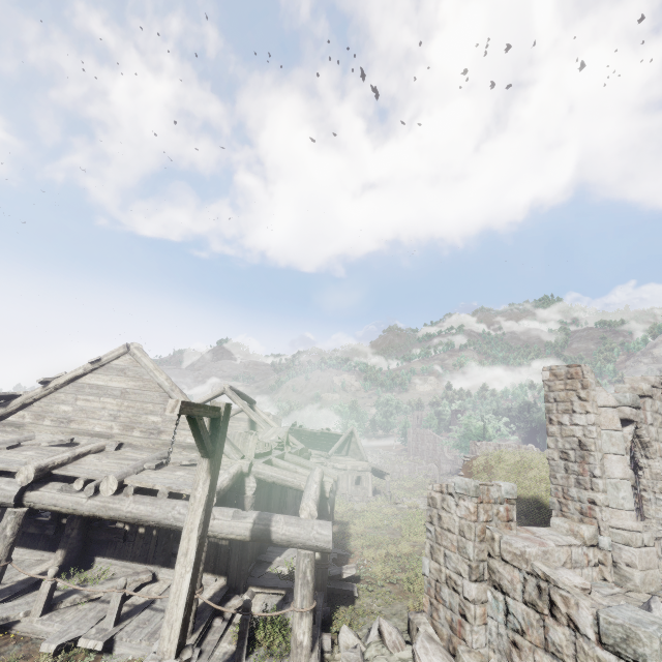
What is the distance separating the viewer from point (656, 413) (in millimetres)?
11438

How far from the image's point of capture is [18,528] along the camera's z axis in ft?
23.9

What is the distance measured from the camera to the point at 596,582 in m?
7.98

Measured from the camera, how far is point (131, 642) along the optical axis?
6410mm

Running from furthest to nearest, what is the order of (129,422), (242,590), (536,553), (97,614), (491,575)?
(129,422), (242,590), (97,614), (491,575), (536,553)

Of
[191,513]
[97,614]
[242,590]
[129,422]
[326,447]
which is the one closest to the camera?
[191,513]

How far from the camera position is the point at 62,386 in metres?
10.8

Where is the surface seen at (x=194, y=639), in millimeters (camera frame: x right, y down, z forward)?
(-2694, 6114, 6555)

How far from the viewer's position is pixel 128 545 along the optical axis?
9.09 metres

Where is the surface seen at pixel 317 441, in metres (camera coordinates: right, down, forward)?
(-1.59, 12.51, 37.59)

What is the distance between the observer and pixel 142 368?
10.8 metres

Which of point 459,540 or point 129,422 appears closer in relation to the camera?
point 459,540

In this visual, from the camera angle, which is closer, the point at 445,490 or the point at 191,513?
the point at 191,513

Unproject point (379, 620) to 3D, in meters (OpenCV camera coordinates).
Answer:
(1.05, 6.34, 7.25)

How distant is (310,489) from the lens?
8156mm

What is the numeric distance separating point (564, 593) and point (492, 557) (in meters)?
1.27

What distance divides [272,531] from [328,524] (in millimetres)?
1221

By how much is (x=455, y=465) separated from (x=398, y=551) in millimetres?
52219

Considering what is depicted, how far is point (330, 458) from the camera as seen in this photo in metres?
30.8

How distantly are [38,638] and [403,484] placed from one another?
38580 mm

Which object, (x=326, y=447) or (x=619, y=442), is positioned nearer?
(x=619, y=442)

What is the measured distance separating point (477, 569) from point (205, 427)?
18.5ft

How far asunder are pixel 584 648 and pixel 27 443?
13.3 meters
